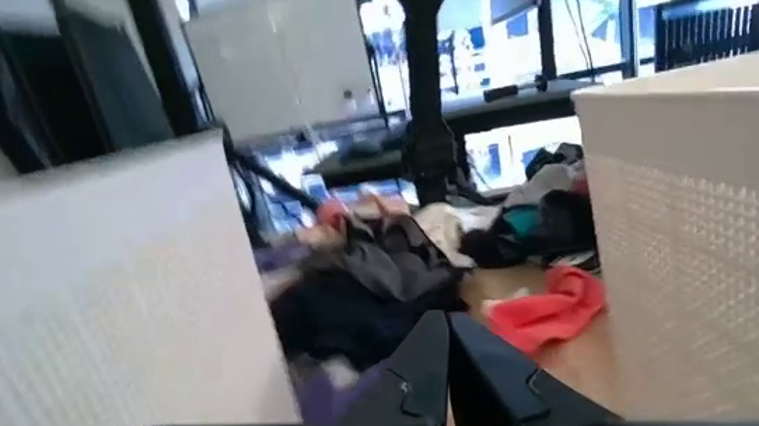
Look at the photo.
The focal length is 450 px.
Q1. If the wrist turned the camera toward the red garment at [534, 320], would it be turning left or right?
[A] right
[B] left
A1. A

Q2. If you guide a person sharing the camera's view toward the red garment at [534, 320] by clock directions, with 12 straight ahead, is it closer to 3 o'clock or 9 o'clock?
[A] 3 o'clock
[B] 9 o'clock
A2. A

